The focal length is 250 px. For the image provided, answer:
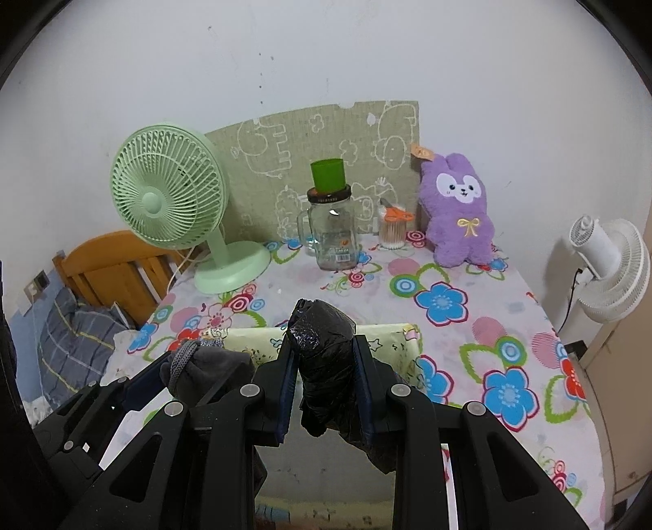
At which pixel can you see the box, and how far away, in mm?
(390,329), 200 mm

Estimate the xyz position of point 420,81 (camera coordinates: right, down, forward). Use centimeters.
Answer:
(18.3, -37.5, 34.0)

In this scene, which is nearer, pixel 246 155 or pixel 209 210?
pixel 209 210

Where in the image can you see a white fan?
(611,269)

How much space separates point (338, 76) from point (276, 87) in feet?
0.40

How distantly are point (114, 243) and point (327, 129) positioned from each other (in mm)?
709

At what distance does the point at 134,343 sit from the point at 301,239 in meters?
0.42

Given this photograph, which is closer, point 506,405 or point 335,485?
point 335,485

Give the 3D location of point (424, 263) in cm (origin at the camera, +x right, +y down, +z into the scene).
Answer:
(17.8, -2.8, 42.4)

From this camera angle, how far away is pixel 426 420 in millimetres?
61

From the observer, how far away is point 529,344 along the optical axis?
0.24m

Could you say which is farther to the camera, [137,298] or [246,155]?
[137,298]

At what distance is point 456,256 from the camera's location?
0.39 m

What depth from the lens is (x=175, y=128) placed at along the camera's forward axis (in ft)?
0.81

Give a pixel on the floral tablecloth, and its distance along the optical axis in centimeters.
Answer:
(469, 326), 29.5 centimeters

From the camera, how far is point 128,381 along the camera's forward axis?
104mm

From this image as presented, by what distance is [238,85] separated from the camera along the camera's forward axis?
370mm

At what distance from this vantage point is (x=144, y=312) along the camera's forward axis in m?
0.77

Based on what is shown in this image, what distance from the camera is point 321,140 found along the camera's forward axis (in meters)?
0.44

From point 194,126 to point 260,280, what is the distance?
0.38 metres
